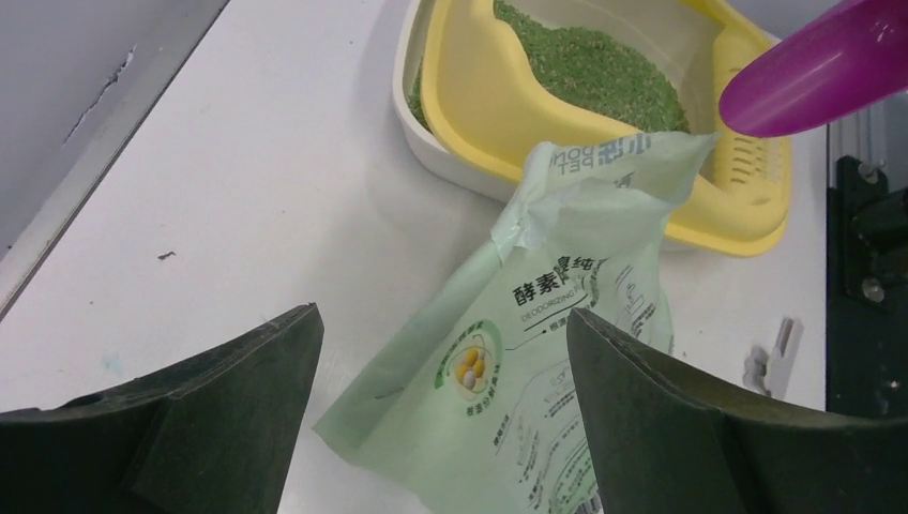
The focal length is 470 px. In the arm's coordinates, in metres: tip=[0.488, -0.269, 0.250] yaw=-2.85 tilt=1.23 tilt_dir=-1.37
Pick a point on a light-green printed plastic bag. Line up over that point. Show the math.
Light-green printed plastic bag: at (455, 414)
Where the gripper would land: (421, 337)
Error right in the picture ~ 0.022 m
Error up in the picture ~ -0.031 m
Picture right, in the arm's axes = (cos(yaw), sin(yaw)) = (cos(-2.85), sin(-2.85)) = (-0.958, -0.287)
Picture up, in the arm's axes = (-sin(yaw), cos(yaw)) = (0.287, -0.958)
Move = error right * picture right + error up * picture up = 0.022 * (-0.958, -0.287) + (-0.031) * (0.287, -0.958) = (-0.030, 0.023) m
Goal = tip + move = (0.488, -0.269) + (-0.030, 0.023) = (0.458, -0.246) m
Length of the move = sqrt((-0.030)**2 + 0.023**2) = 0.038 m
Lined up already (within 0.02 m)? 0.038 >= 0.02, so no
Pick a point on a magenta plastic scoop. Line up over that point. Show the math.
Magenta plastic scoop: at (836, 66)
Where the gripper would land: (421, 337)
Error right in the picture ~ 0.205 m
Error up in the picture ~ 0.142 m
Picture right, in the arm's axes = (cos(yaw), sin(yaw)) = (cos(-2.85), sin(-2.85)) = (-0.958, -0.287)
Picture up, in the arm's axes = (-sin(yaw), cos(yaw)) = (0.287, -0.958)
Move = error right * picture right + error up * picture up = 0.205 * (-0.958, -0.287) + 0.142 * (0.287, -0.958) = (-0.156, -0.195) m
Goal = tip + move = (0.488, -0.269) + (-0.156, -0.195) = (0.332, -0.464) m
Length of the move = sqrt((-0.156)**2 + (-0.195)**2) = 0.250 m
Lined up already (within 0.02 m)? 0.250 >= 0.02, so no
